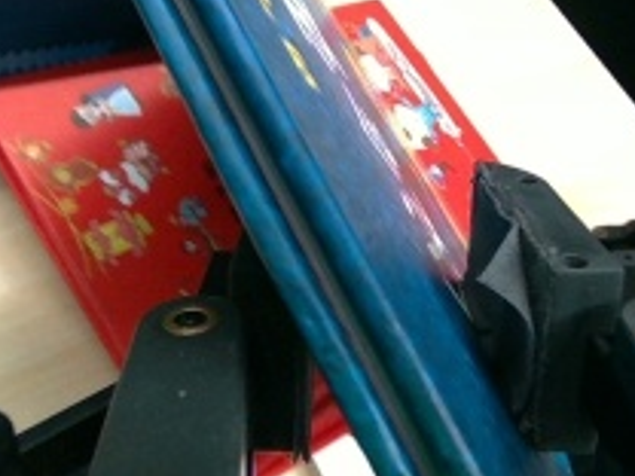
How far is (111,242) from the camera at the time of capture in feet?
0.81

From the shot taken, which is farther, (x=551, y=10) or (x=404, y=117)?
(x=551, y=10)

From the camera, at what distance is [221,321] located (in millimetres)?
75

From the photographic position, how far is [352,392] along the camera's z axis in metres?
0.07

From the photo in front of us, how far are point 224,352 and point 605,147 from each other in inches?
20.17

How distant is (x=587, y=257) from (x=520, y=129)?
419mm

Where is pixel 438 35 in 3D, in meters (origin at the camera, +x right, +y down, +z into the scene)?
(0.090, -0.151, 0.482)

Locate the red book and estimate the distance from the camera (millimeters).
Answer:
(108, 199), 255 millimeters

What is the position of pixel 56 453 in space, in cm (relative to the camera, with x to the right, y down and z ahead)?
(-2.5, 2.1, 6.6)

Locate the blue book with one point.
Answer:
(306, 111)

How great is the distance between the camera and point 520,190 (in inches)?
3.80

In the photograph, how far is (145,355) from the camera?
0.07 meters

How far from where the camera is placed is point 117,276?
0.24 metres

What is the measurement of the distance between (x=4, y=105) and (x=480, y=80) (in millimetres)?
337

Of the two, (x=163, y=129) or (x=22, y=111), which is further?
(x=163, y=129)

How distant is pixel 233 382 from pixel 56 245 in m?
0.19

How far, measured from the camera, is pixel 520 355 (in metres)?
0.08

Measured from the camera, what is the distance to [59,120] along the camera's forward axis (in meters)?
0.26

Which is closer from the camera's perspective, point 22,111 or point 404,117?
point 22,111
